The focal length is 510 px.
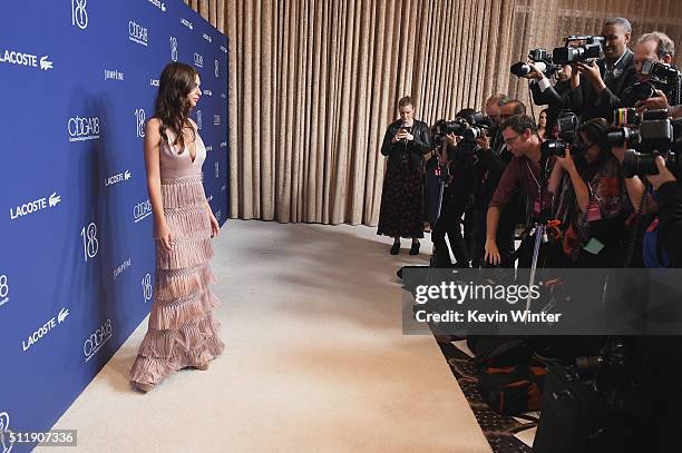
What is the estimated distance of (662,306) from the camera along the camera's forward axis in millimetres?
1567

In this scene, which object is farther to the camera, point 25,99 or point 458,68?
point 458,68

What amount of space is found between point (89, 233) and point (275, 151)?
3.31 m

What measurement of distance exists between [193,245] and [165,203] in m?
0.22

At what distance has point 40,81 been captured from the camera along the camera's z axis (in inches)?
67.9

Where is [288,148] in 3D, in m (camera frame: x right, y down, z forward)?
(-0.55, -0.81, 5.25)

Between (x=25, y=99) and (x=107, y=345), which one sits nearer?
(x=25, y=99)

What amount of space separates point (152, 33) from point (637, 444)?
2.88 m

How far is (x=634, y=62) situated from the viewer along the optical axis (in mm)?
2387

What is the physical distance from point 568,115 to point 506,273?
89 cm

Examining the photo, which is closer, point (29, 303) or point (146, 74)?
point (29, 303)

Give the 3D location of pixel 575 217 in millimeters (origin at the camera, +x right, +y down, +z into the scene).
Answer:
(998, -38, 2158)

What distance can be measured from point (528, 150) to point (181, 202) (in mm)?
1623

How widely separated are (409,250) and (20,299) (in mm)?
3248

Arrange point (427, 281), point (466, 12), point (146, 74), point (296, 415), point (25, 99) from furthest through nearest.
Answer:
point (466, 12) → point (427, 281) → point (146, 74) → point (296, 415) → point (25, 99)

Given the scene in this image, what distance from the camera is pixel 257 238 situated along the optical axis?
4.65 meters

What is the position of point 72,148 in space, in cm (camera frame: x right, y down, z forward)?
(-103, -30, 196)

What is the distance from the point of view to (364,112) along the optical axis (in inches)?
206

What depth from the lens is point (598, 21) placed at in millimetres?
5281

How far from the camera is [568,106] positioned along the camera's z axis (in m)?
2.55

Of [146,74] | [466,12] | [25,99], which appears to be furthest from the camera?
[466,12]

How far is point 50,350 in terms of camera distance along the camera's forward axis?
182 centimetres

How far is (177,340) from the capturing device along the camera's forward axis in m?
2.25
